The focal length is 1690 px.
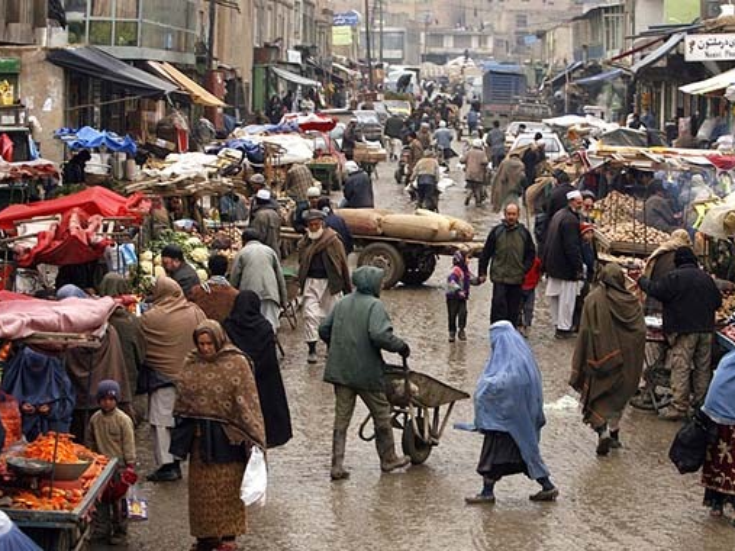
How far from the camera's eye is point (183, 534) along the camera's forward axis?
10866mm

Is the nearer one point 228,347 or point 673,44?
point 228,347

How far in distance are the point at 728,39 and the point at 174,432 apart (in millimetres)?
19967

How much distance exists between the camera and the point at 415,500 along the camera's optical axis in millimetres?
11805

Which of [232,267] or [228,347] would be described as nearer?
[228,347]

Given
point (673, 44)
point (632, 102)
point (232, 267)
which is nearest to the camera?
point (232, 267)

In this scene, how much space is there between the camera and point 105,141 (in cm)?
2337

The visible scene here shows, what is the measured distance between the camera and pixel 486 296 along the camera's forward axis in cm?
2213

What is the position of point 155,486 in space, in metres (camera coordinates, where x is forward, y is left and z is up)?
(12.07, 1.51, -1.50)

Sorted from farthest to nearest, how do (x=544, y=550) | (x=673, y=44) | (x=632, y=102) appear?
(x=632, y=102)
(x=673, y=44)
(x=544, y=550)

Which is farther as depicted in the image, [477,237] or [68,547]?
[477,237]

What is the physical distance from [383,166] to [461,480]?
35.0 metres

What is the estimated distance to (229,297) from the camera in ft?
44.6

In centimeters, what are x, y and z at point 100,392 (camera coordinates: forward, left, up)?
(1079, 170, -74)

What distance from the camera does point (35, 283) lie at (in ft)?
51.6

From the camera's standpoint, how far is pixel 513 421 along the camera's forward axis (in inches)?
452

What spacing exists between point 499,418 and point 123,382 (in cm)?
255

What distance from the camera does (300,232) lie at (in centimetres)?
2148

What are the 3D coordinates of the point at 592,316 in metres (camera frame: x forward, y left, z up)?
(13.12, -1.74, -0.32)

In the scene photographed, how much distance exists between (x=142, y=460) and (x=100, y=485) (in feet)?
11.2

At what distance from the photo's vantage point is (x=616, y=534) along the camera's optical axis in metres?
11.0

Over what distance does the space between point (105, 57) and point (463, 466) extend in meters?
18.9

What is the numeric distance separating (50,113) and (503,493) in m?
19.0
